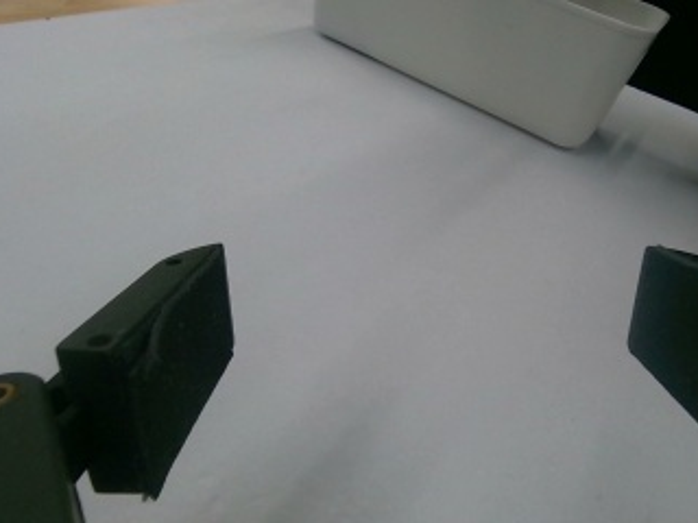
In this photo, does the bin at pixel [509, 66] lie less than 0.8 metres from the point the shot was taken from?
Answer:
yes
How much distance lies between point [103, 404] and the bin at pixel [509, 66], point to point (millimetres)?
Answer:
I'd say 351 millimetres.
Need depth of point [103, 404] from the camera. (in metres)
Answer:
0.065 metres from the camera.
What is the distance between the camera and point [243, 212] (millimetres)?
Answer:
242 millimetres from the camera.
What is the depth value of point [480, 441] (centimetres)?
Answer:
Roughly 17.2 centimetres from the viewpoint.
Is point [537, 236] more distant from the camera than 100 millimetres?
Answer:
yes
